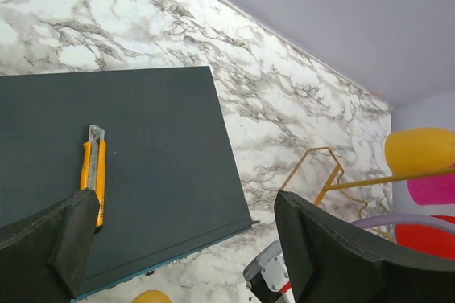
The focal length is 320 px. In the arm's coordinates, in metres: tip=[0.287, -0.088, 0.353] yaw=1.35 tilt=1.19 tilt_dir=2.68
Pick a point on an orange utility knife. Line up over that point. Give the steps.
Orange utility knife: at (94, 161)
Going straight down, the gripper lands at: (68, 224)
Offset right in the picture ≈ 0.016 m
Offset up in the picture ≈ 0.079 m
Picture right, in the arm's axes = (cos(yaw), sin(yaw)) = (cos(1.35), sin(1.35)) = (0.219, 0.976)
Picture up, in the arm's axes = (-sin(yaw), cos(yaw)) = (-0.976, 0.219)
Move = offset right × picture right + offset up × picture up = 0.016 × (0.219, 0.976) + 0.079 × (-0.976, 0.219) = (-0.074, 0.033) m
Goal = tip + move = (0.287, -0.088) + (-0.074, 0.033) = (0.213, -0.055) m
Length of the move = √((-0.074)² + 0.033²) = 0.081 m
Lined up before the move (within 0.02 m)? 0.081 ≥ 0.02, so no
